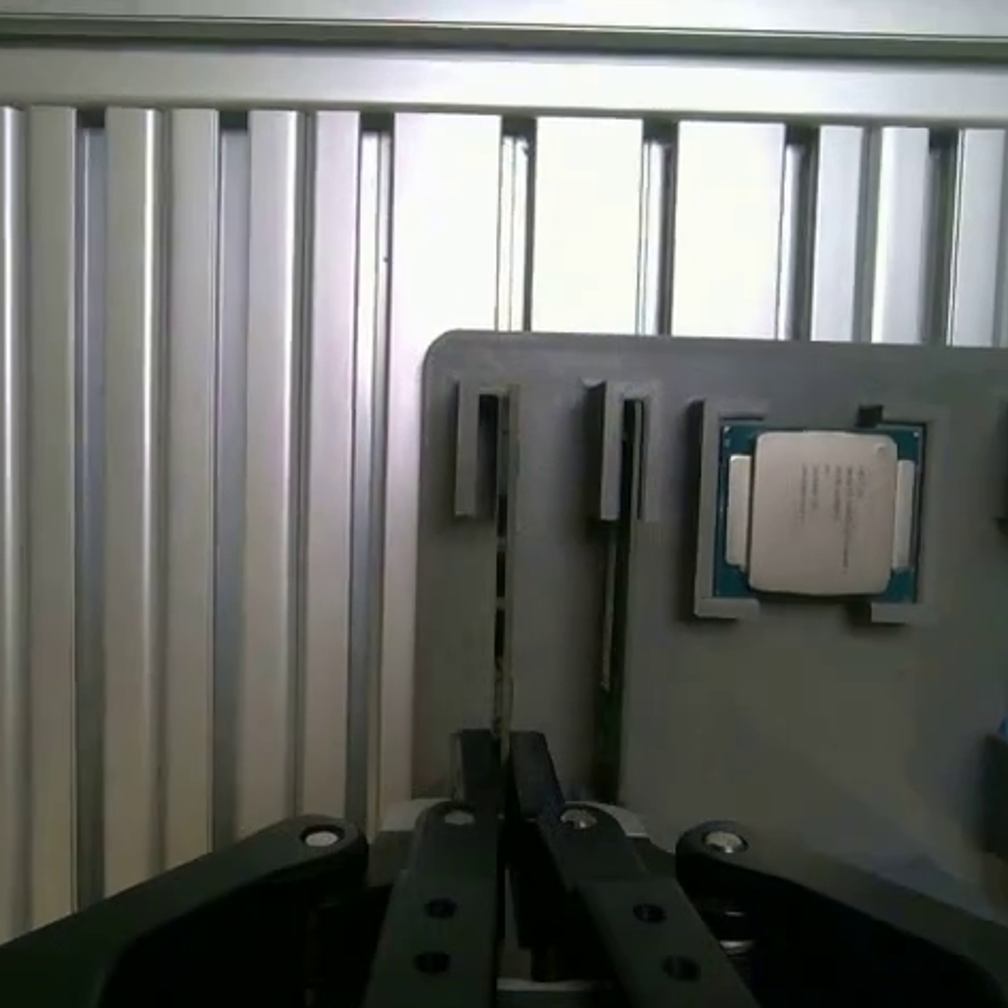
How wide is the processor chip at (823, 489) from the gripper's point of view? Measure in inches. 1.5 in
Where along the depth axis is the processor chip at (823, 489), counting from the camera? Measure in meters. 0.215 m
